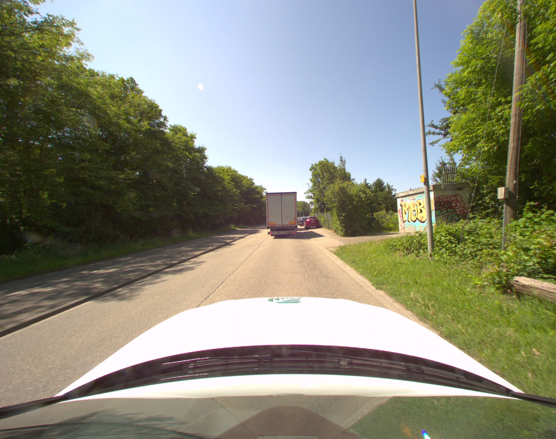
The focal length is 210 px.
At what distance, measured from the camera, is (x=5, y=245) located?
33.2 ft

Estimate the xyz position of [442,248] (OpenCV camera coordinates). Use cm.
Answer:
(414, 77, 535)

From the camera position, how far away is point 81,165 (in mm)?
12248

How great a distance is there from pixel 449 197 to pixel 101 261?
1737 centimetres

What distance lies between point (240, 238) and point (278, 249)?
1107cm

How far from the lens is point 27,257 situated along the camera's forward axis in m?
8.15

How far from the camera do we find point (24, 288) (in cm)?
584

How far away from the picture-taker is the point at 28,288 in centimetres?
570

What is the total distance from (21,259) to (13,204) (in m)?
5.52

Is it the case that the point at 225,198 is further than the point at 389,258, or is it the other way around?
the point at 225,198

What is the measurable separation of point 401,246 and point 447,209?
569cm

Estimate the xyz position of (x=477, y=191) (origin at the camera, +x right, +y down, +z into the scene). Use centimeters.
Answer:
(1108, -148, 1178)

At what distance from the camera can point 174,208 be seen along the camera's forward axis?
20.6m

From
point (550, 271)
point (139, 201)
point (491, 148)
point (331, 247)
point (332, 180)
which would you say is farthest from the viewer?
point (332, 180)

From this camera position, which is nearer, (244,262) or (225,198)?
(244,262)

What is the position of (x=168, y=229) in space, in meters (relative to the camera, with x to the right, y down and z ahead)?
(-12.21, 1.19, 22.34)

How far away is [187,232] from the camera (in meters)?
24.5

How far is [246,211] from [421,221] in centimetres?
4188

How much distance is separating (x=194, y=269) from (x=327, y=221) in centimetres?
1739

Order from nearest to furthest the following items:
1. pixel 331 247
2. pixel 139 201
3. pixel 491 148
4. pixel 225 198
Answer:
pixel 491 148 < pixel 331 247 < pixel 139 201 < pixel 225 198

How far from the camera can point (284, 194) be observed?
16.7 m

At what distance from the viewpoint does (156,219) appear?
1923 centimetres
